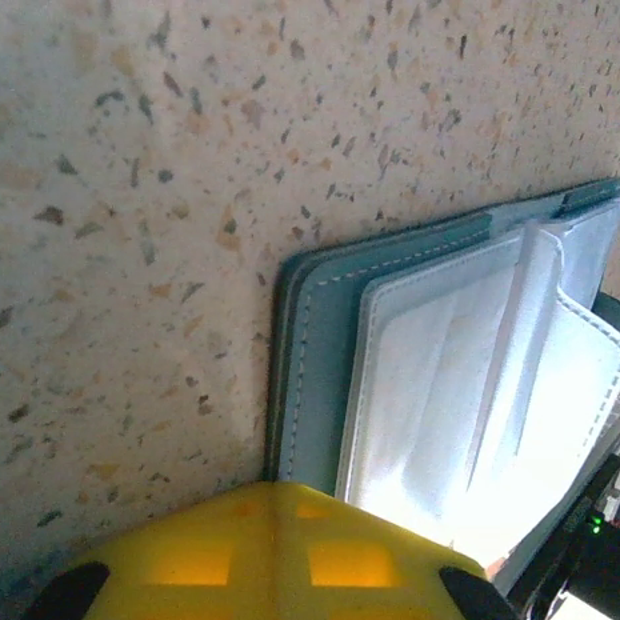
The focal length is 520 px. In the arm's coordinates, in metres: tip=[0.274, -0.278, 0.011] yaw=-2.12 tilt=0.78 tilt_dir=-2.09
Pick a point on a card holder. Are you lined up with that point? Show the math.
Card holder: at (316, 360)
Where the gripper would land if it went straight down: (265, 504)
Gap right in the picture ≈ 0.006 m
Gap up in the picture ≈ 0.030 m
Picture right, in the arm's axes = (cos(yaw), sin(yaw)) = (cos(-2.12), sin(-2.12)) = (-0.522, -0.853)
Picture up, in the arm's axes = (-sin(yaw), cos(yaw)) = (0.853, -0.522)
Move = gap right * picture right + gap up * picture up = 0.006 * (-0.522, -0.853) + 0.030 * (0.853, -0.522) = (0.022, -0.021) m
New position = tip + move = (0.274, -0.278) + (0.022, -0.021) = (0.296, -0.299) m
Length of the move = sqrt(0.022^2 + (-0.021)^2) = 0.030 m
Lined up (within 0.02 m)? 0.030 >= 0.02, so no
